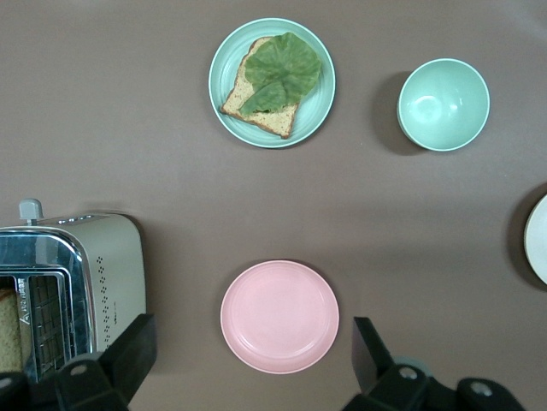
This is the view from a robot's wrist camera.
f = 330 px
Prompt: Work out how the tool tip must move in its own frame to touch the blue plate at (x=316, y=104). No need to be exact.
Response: 7 cm to the right / 20 cm up / 38 cm forward

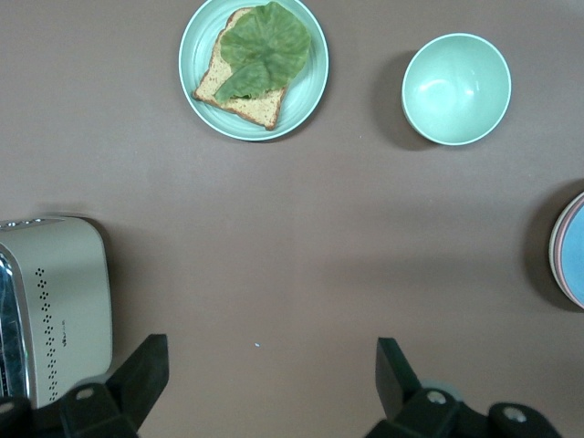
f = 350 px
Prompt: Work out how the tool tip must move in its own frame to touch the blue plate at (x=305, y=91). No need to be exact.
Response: 2 cm to the right / 21 cm up / 34 cm forward

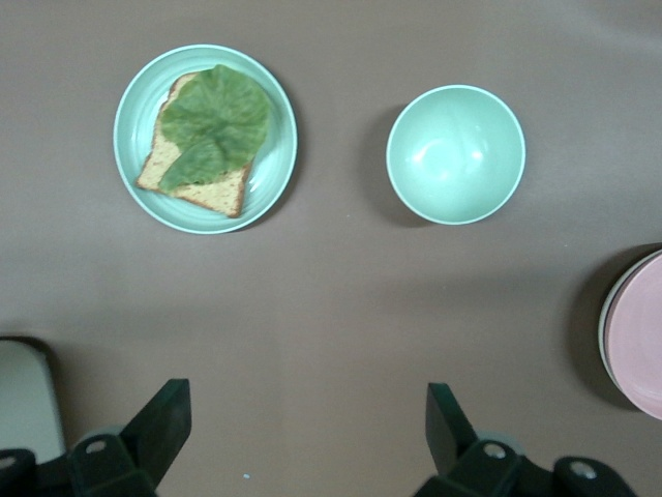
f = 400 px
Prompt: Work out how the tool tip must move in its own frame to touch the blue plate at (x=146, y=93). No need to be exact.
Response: 20 cm to the left / 21 cm up / 29 cm forward

